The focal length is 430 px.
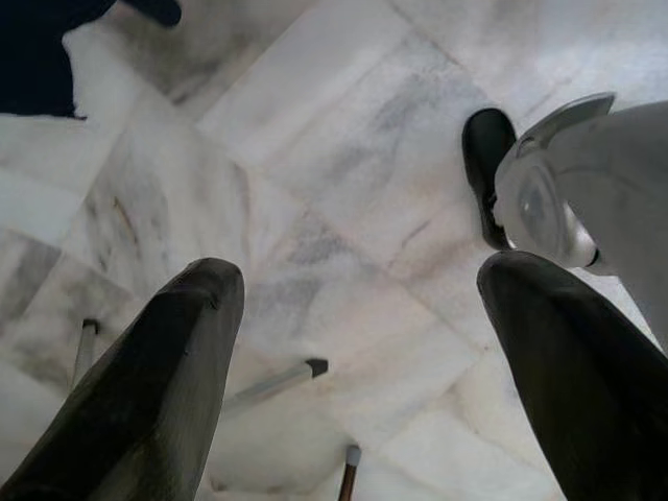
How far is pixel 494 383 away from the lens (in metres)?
0.660

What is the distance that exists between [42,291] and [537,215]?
86.2 centimetres

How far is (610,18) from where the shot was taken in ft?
1.664

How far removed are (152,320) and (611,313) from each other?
0.074 meters

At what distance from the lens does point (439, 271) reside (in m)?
0.628

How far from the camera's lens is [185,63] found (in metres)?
0.615

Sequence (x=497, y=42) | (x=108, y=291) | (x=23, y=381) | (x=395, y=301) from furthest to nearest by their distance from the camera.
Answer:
1. (x=23, y=381)
2. (x=108, y=291)
3. (x=395, y=301)
4. (x=497, y=42)

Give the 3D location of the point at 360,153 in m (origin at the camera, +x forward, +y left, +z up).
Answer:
(0.605, -0.032, 0.137)

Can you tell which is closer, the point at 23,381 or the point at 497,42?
the point at 497,42

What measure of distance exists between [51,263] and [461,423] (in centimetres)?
77.2

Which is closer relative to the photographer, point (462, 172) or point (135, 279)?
point (462, 172)

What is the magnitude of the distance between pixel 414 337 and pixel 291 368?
0.661 feet

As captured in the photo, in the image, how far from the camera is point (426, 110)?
573 millimetres

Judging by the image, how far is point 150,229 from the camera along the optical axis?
0.700 meters

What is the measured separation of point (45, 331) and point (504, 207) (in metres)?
0.858

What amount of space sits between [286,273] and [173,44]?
0.376 metres

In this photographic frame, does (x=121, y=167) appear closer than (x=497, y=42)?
No

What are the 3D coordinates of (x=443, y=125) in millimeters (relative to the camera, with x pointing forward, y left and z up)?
(574, -142, 168)

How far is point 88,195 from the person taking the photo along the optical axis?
0.709m

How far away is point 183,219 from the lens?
683 mm

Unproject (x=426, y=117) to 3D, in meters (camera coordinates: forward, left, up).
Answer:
(0.575, -0.120, 0.180)

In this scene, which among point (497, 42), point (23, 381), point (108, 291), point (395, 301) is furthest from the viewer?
point (23, 381)

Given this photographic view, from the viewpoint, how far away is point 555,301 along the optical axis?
0.073m
